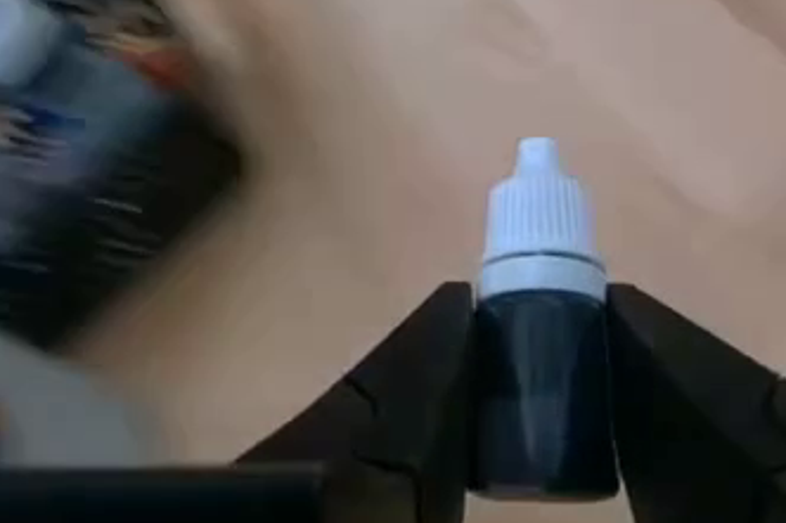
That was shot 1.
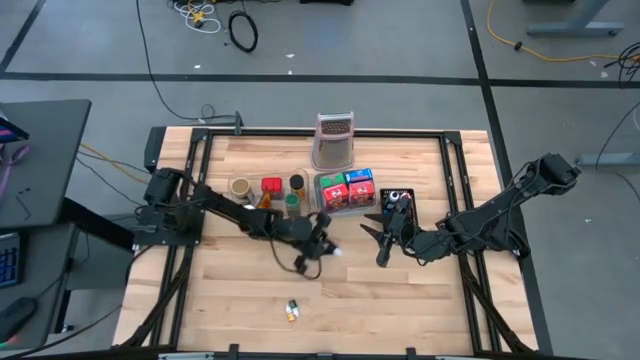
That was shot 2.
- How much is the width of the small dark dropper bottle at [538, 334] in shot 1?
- around 16 mm
